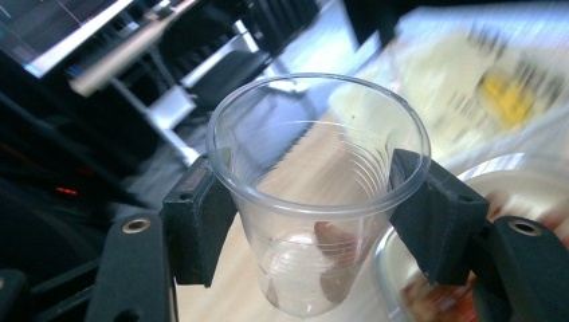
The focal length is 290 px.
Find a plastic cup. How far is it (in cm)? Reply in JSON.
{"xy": [309, 130], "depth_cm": 13.1}
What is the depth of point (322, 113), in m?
0.124
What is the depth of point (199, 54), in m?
1.918
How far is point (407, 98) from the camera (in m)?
0.332
